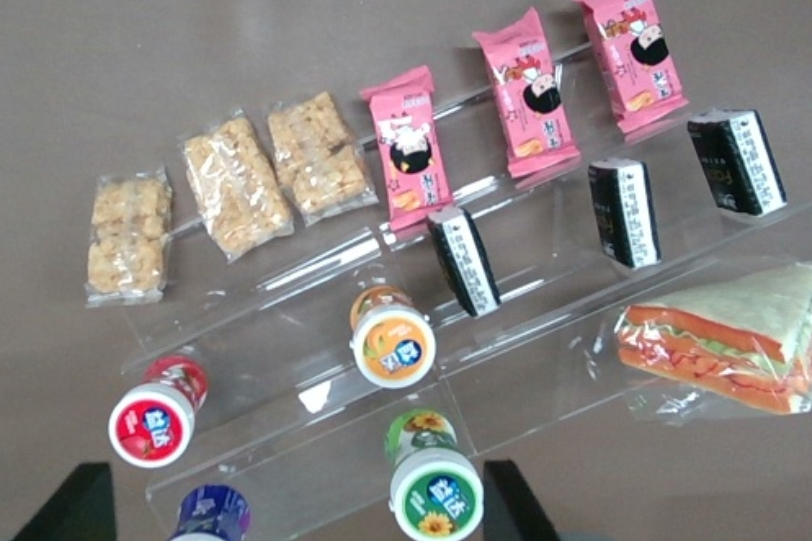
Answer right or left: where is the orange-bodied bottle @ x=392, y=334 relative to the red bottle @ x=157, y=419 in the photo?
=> Right.
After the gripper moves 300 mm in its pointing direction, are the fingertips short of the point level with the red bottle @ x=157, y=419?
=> No.
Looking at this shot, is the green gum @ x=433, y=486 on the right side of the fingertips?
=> Yes.
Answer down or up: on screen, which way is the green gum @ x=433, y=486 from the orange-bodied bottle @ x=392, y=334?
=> Down.
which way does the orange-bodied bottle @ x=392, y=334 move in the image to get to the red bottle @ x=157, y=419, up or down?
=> Down.
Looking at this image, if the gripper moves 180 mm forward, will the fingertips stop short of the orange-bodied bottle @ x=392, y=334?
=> Yes.
